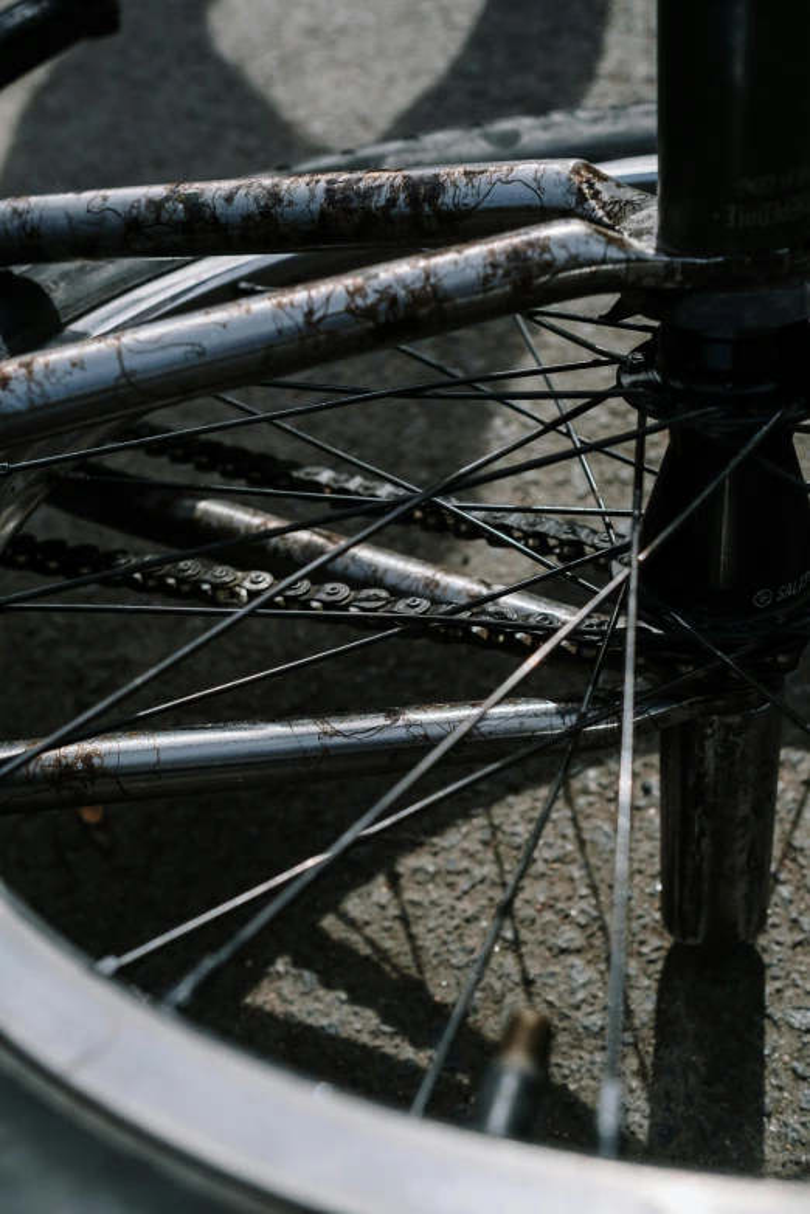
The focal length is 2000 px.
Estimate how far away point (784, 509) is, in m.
0.638
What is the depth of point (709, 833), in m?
0.722
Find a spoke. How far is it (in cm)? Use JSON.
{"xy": [621, 855], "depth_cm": 51.0}
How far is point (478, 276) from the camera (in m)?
0.563
